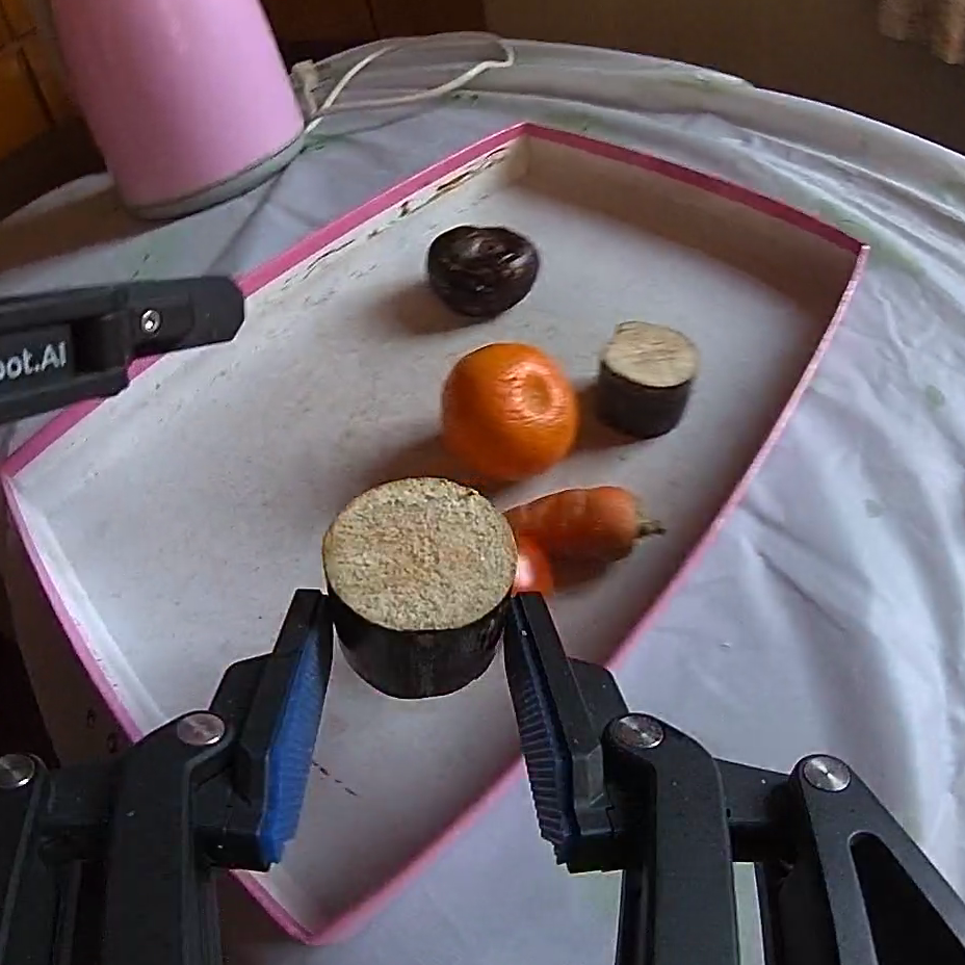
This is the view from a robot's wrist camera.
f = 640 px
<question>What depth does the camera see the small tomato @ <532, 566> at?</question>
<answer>I'd estimate 15.3 cm.</answer>
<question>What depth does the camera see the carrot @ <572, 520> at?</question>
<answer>I'd estimate 16.2 cm.</answer>
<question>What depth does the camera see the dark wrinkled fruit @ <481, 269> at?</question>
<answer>I'd estimate 23.2 cm.</answer>
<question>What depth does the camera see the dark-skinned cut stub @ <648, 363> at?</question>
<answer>I'd estimate 18.5 cm.</answer>
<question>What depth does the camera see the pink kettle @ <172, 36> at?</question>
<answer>I'd estimate 31.1 cm.</answer>
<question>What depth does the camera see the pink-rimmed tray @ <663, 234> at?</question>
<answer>I'd estimate 26.7 cm.</answer>
